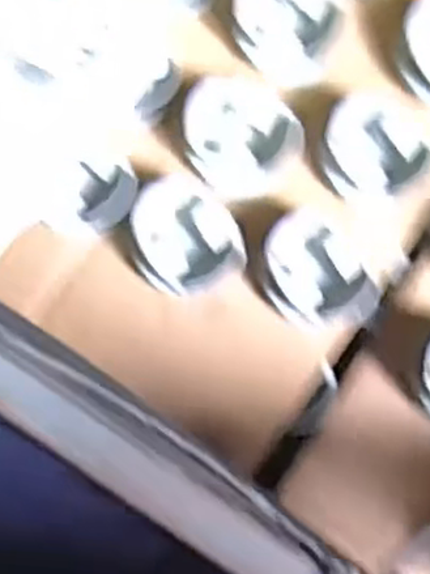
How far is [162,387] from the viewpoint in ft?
2.276

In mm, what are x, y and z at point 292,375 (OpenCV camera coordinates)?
(58, 66, 699)

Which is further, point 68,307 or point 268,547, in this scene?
point 68,307

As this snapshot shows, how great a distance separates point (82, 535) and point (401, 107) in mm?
422

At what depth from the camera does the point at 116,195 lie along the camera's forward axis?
0.642 m

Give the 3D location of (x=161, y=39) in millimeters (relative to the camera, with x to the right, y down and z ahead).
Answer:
(-38, -177, 662)

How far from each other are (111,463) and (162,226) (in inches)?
13.69

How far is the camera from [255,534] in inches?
13.37

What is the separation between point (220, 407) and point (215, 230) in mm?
135

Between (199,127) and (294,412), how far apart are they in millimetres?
223

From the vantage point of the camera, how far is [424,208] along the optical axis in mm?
705

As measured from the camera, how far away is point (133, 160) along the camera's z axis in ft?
2.218

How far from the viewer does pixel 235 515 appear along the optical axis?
0.340 m

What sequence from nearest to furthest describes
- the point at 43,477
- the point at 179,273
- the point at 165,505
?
the point at 165,505 → the point at 43,477 → the point at 179,273

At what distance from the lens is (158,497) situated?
338mm

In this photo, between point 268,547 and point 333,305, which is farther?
point 333,305

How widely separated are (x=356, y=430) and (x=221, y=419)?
0.327 feet

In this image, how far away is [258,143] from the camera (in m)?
0.663

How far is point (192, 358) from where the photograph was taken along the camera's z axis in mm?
695

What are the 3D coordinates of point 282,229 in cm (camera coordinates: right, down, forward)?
(4.8, -4.1, 66.3)

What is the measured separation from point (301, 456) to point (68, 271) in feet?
0.716

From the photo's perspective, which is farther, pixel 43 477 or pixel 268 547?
pixel 43 477

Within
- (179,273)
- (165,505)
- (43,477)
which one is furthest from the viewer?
(179,273)
